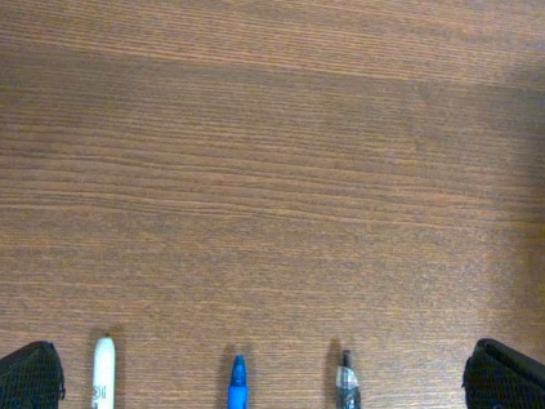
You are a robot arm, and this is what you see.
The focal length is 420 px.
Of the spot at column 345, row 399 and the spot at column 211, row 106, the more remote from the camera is the spot at column 211, row 106.
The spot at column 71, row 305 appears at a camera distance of 23.9 cm.
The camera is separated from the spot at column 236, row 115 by 27.7 cm.
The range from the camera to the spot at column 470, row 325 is 26.2 cm.
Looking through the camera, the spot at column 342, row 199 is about 27.2 cm away.
